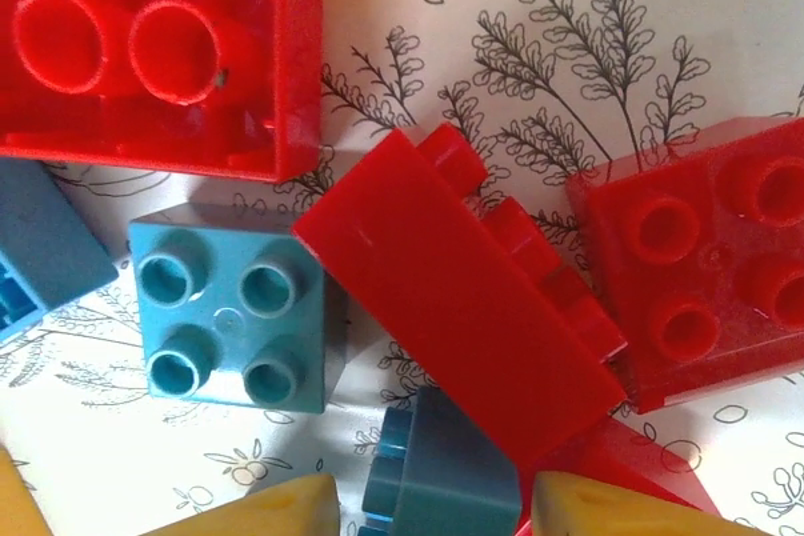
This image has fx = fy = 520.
How far ahead of the fingertips, along the gripper's axis, is the blue brick seen at [55, 262], in inches? Answer: 0.5
How far must the arm move sideways so the gripper is aligned with the blue brick seen at [55, 262], in inches? Count right as positive. Answer: -2.5
What's the range from the camera to the blue lego seen at [443, 498], in inches? Answer: 3.1
Work out whether, in its camera frame, the gripper shifts up or down to point straight at the blue brick seen at [55, 262]. Answer: up
